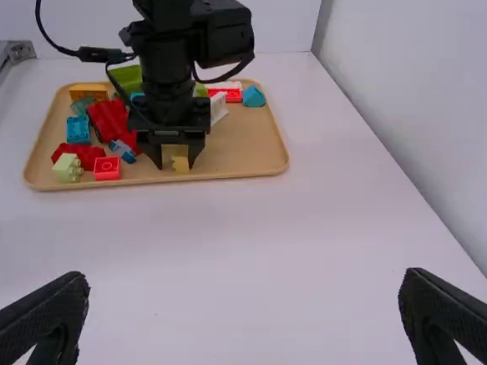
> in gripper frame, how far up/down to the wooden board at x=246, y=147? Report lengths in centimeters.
The TCP, moving up or down in the gripper's own frame to center on the wooden board at x=246, y=147, needs to go 12.9 centimeters down.
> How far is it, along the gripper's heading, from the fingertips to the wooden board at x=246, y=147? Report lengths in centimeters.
The approach-axis offset between the TCP and the wooden board is 42.3 centimeters.
